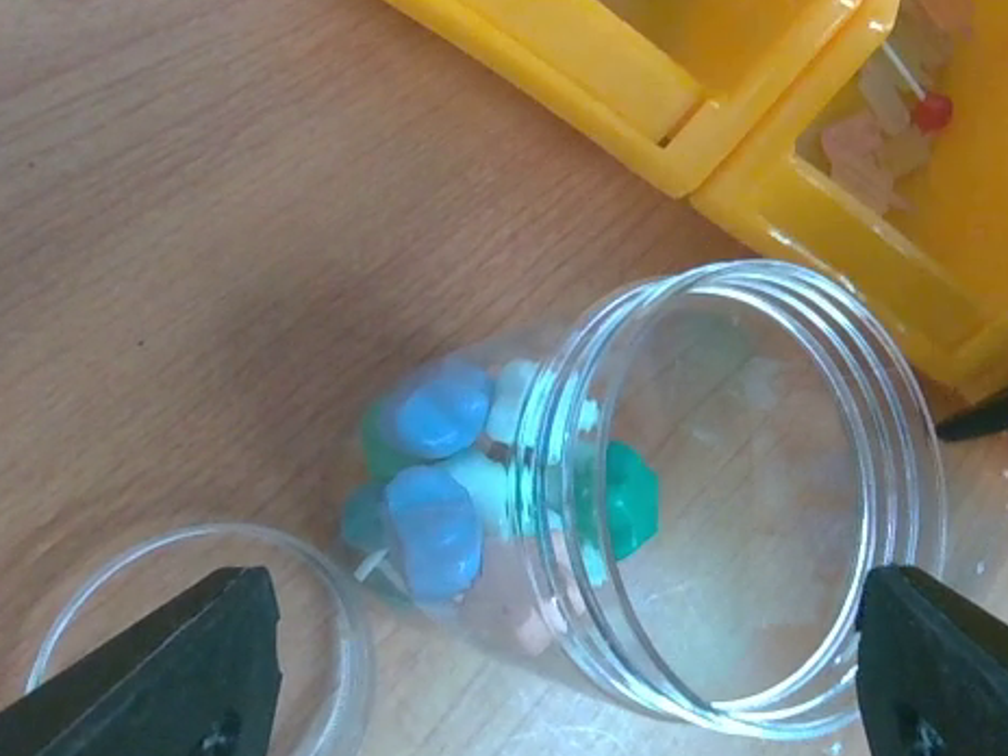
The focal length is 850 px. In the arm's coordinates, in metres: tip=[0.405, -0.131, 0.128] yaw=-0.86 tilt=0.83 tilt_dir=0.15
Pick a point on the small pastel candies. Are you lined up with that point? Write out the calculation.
Small pastel candies: pixel (437, 518)
Spot straight below the gripper: (315, 573)
Offset right in the image ≈ 0.007 m
Offset up in the image ≈ 0.013 m
Image right, in the arm's axes = (cos(yaw), sin(yaw)) = (cos(-0.86), sin(-0.86)) = (0.652, -0.758)
Image up, in the arm's axes = (-sin(yaw), cos(yaw)) = (0.758, 0.652)
Move = offset right * image right + offset up * image up = 0.007 * (0.652, -0.758) + 0.013 * (0.758, 0.652) = (0.014, 0.003) m
Goal = tip + move = (0.405, -0.131) + (0.014, 0.003) = (0.419, -0.128) m
Length of the move = sqrt(0.014^2 + 0.003^2) = 0.014 m
Lined up (within 0.02 m)? 0.014 < 0.02, so yes
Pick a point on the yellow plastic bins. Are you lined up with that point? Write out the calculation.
Yellow plastic bins: pixel (528, 18)
Spot straight below the gripper: (315, 573)
Offset right in the image ≈ 0.031 m
Offset up in the image ≈ 0.128 m
Image right, in the arm's axes = (cos(yaw), sin(yaw)) = (cos(-0.86), sin(-0.86)) = (0.652, -0.758)
Image up, in the arm's axes = (-sin(yaw), cos(yaw)) = (0.758, 0.652)
Move = offset right * image right + offset up * image up = 0.031 * (0.652, -0.758) + 0.128 * (0.758, 0.652) = (0.117, 0.060) m
Goal = tip + move = (0.405, -0.131) + (0.117, 0.060) = (0.522, -0.071) m
Length of the move = sqrt(0.117^2 + 0.060^2) = 0.131 m
Lined up (within 0.02 m)? 0.131 >= 0.02, so no
